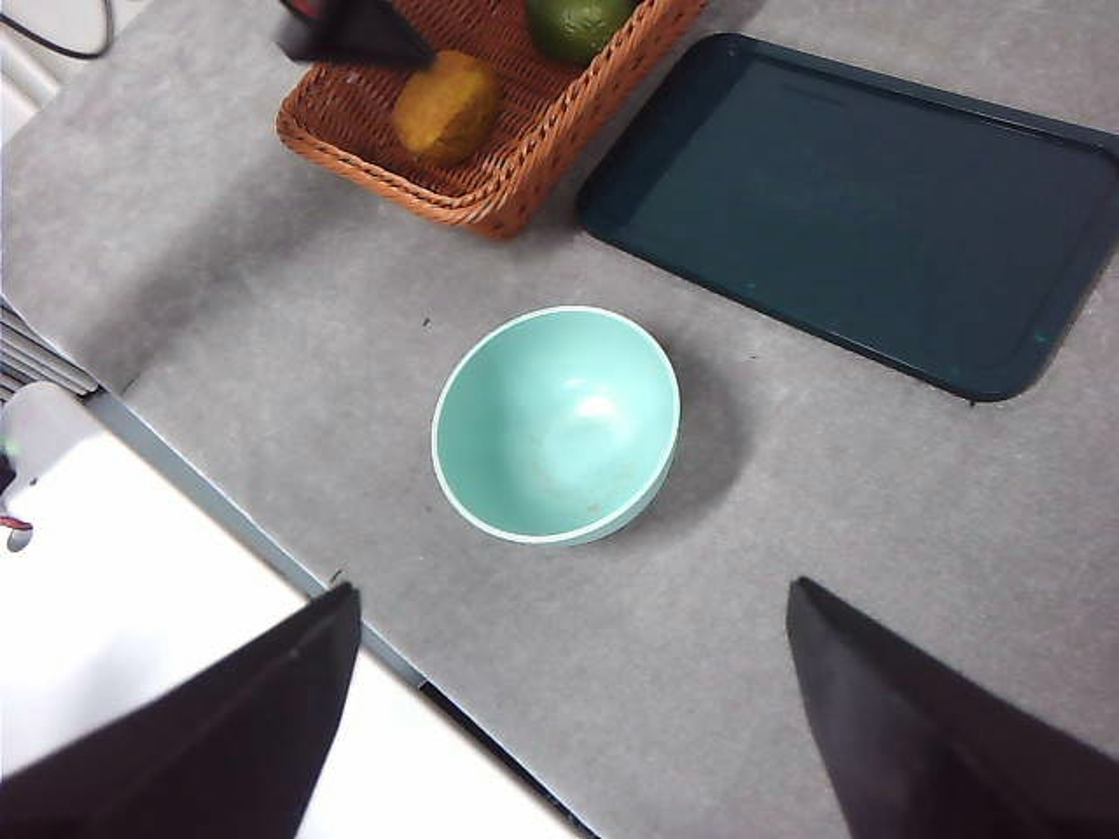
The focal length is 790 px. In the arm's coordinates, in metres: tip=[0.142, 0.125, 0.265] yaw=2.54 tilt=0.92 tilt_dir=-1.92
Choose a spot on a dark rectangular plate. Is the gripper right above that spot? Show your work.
Dark rectangular plate: pixel (857, 210)
Where the gripper would land: (755, 764)
Error right in the picture ~ 0.083 m
Error up in the picture ~ 0.271 m
Picture right, in the arm's axes = (cos(yaw), sin(yaw)) = (cos(2.54), sin(2.54)) = (-0.824, 0.566)
Picture up, in the arm's axes = (-sin(yaw), cos(yaw)) = (-0.566, -0.824)
Move = error right * picture right + error up * picture up = 0.083 * (-0.824, 0.566) + 0.271 * (-0.566, -0.824) = (-0.222, -0.176) m
Target = tip + move = (0.142, 0.125) + (-0.222, -0.176) = (-0.080, -0.051) m
Distance to move = sqrt((-0.222)**2 + (-0.176)**2) = 0.283 m
Lined up (within 0.02 m)? 0.283 >= 0.02, so no
